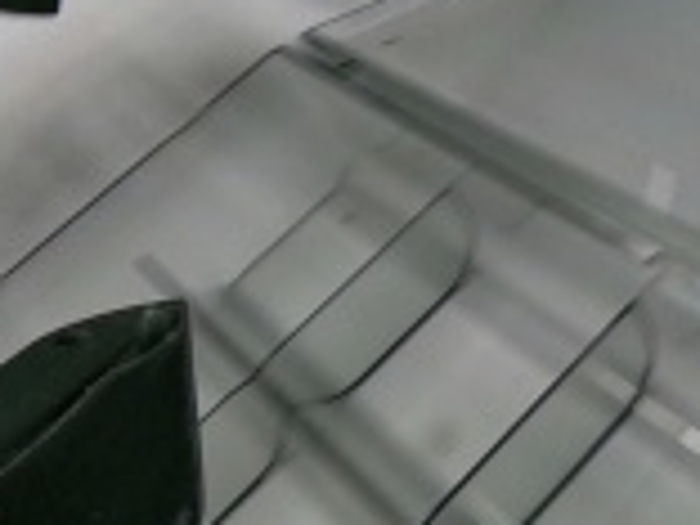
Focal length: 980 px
**Question:** Is the surface at (x=109, y=114) in excess of 740 millimeters from the lens?
**Answer:** No.

**Question:** Need depth of the surface at (x=280, y=83) from the camera. In millimeters, please. A rough figure will do.
**Answer:** 256

**Question:** the depth at the surface at (x=249, y=271)? In millimeters, please. A rough figure will do.
**Answer:** 277

**Question:** The surface at (x=459, y=145) is how far from the camera? In millimeters, please. A rough figure will do.
**Answer:** 198

**Question:** If you measured from the camera, would the surface at (x=572, y=47) or the surface at (x=513, y=486) be closer?
**Answer:** surface at (x=513, y=486)

**Question:** So how far away from us is the surface at (x=459, y=275) in this picture? In millimeters, please. A rough figure will do.
**Answer:** 239

**Question:** how far the surface at (x=109, y=114) from the surface at (x=459, y=275)
In millimeters, please. A rough figure will do.
**Answer:** 175

**Question:** Using depth, how far is the surface at (x=249, y=271) from the surface at (x=572, y=47)? In millimeters, please. A rough figure will do.
**Answer:** 110

